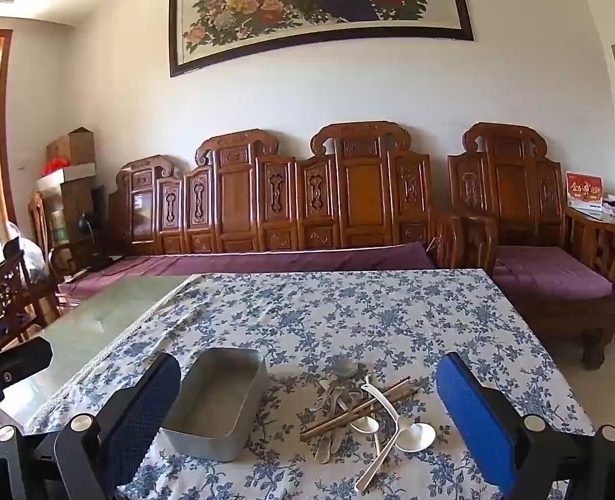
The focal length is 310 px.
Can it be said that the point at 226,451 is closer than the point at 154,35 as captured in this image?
Yes

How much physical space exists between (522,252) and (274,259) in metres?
1.221

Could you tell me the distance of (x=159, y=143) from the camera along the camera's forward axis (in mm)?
1837

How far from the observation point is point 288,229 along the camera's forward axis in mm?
1680

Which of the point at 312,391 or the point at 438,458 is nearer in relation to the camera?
the point at 438,458

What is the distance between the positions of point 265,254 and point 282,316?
91.5cm

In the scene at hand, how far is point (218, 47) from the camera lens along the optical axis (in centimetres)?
157.1

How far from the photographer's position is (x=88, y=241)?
1.737 meters

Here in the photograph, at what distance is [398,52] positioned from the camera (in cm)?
141.2

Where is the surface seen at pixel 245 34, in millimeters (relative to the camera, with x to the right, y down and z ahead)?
(-366, -1287, 1520)

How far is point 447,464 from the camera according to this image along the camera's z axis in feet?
1.001

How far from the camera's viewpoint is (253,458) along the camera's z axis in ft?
1.166

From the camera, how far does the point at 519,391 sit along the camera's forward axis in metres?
0.395

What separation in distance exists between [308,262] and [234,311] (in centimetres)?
69.1

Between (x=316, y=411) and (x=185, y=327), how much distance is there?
1.411 ft

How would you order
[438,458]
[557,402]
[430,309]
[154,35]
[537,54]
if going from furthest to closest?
[154,35], [537,54], [430,309], [557,402], [438,458]

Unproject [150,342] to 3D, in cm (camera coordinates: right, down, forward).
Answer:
(-37.9, 21.7, 66.2)
